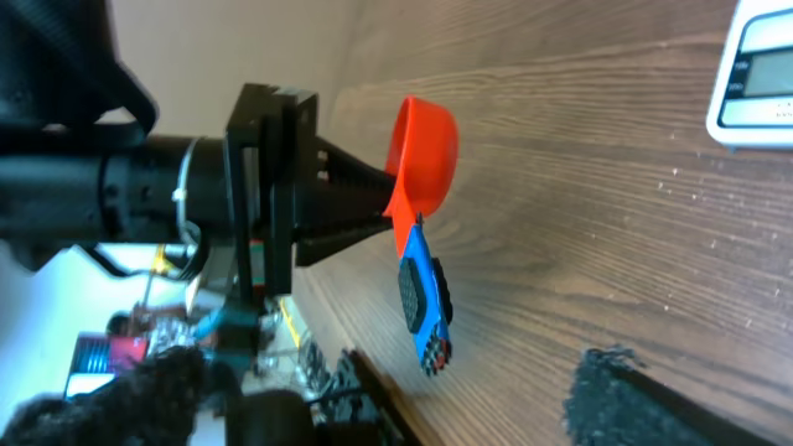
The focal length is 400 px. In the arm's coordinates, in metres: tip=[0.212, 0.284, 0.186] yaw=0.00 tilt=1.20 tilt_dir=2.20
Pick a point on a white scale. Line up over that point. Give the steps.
White scale: pixel (750, 113)
Where the gripper would land: (734, 387)
Offset right in the picture ≈ 0.048 m
Offset up in the picture ≈ 0.124 m
Picture right, in the arm's axes = (cos(yaw), sin(yaw)) = (cos(0.00), sin(0.00)) = (1.000, 0.000)
Picture up, in the arm's axes = (-sin(yaw), cos(yaw)) = (0.000, 1.000)
Move = offset right × picture right + offset up × picture up = 0.048 × (1.000, 0.000) + 0.124 × (0.000, 1.000) = (0.048, 0.124) m
Target = tip + move = (0.212, 0.284) + (0.048, 0.124) = (0.260, 0.408) m
Length of the move = √(0.048² + 0.124²) = 0.133 m
Lined up to begin with (within 0.02 m)? 0.133 ≥ 0.02, so no
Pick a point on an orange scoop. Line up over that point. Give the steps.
Orange scoop: pixel (423, 153)
Where the gripper would land: (734, 387)
Offset right in the picture ≈ -0.046 m
Offset up in the picture ≈ 0.104 m
Picture right, in the arm's axes = (cos(yaw), sin(yaw)) = (cos(0.00), sin(0.00)) = (1.000, 0.000)
Picture up, in the arm's axes = (-sin(yaw), cos(yaw)) = (0.000, 1.000)
Move = offset right × picture right + offset up × picture up = -0.046 × (1.000, 0.000) + 0.104 × (0.000, 1.000) = (-0.046, 0.104) m
Target = tip + move = (0.212, 0.284) + (-0.046, 0.104) = (0.166, 0.388) m
Length of the move = √((-0.046)² + 0.104²) = 0.114 m
Lined up to begin with (within 0.02 m)? 0.114 ≥ 0.02, so no
